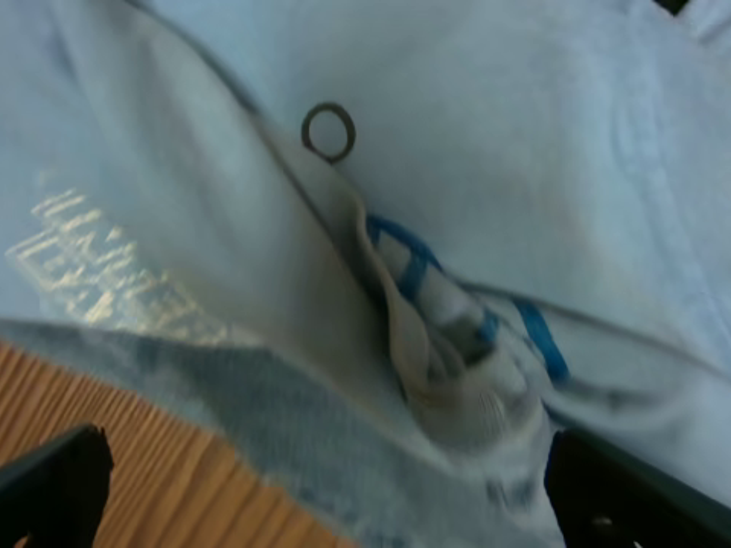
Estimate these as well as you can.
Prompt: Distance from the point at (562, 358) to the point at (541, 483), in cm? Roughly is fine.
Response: 5

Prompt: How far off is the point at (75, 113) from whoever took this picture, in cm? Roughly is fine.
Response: 12

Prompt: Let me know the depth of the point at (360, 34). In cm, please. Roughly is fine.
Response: 13

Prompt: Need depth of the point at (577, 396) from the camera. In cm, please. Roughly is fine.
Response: 15

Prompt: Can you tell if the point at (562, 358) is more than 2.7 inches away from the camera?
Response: Yes.

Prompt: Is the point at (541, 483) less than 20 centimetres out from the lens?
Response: Yes.

